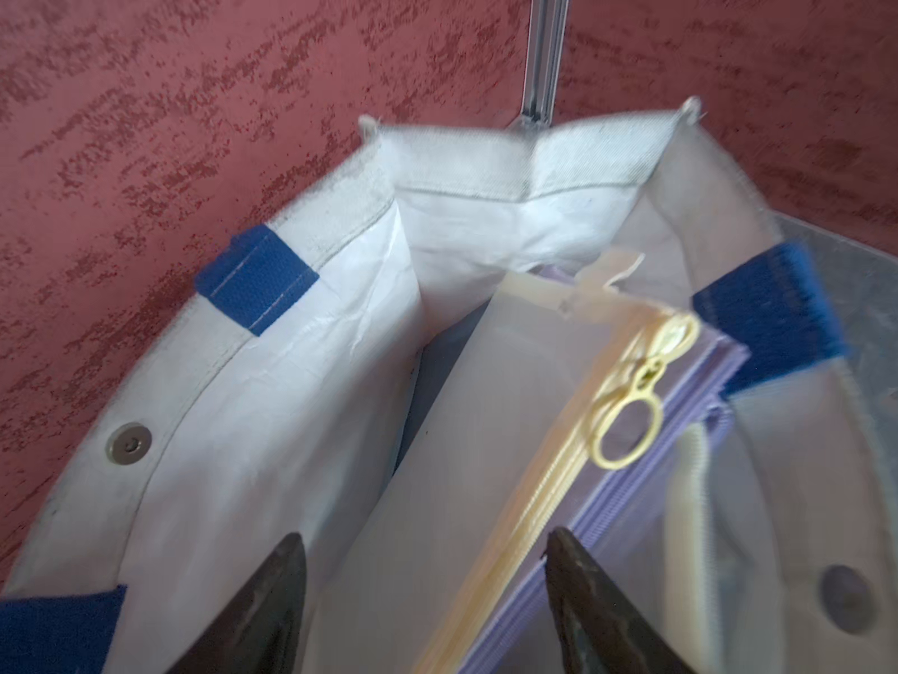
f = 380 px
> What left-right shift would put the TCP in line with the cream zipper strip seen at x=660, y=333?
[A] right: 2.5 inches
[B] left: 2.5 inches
[A]
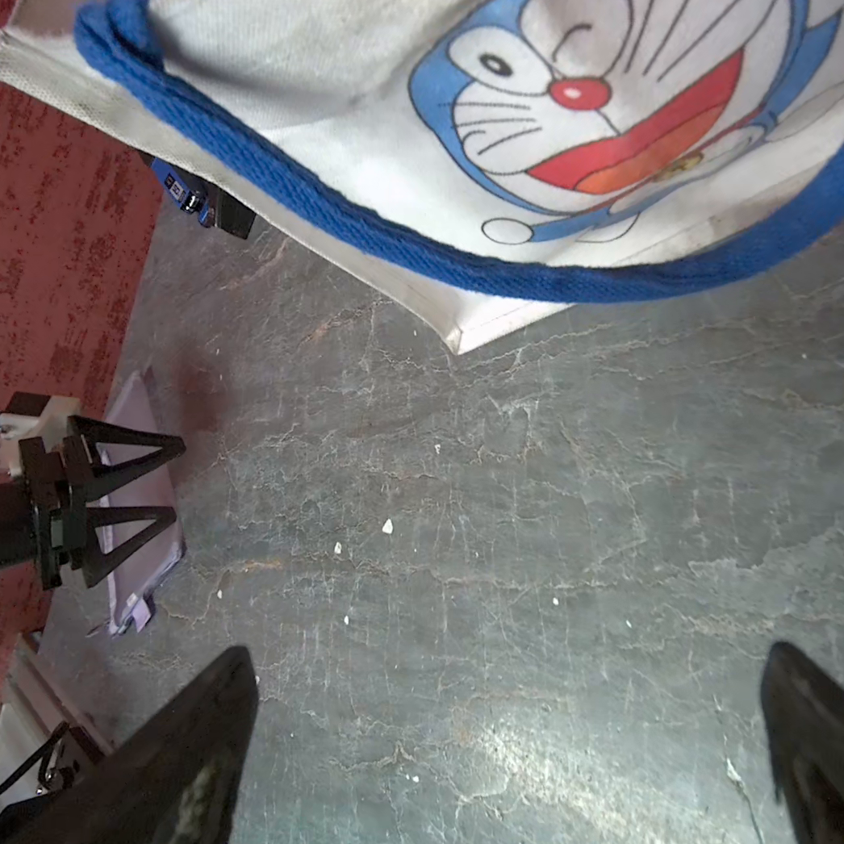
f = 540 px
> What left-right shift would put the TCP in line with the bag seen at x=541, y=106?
Right: 0.5 inches.
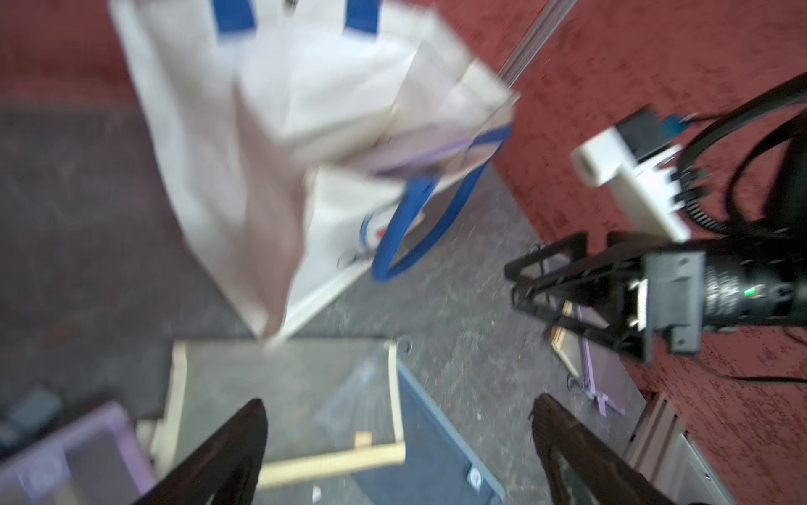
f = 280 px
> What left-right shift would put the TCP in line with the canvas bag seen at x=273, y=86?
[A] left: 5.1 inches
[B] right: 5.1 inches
[A]
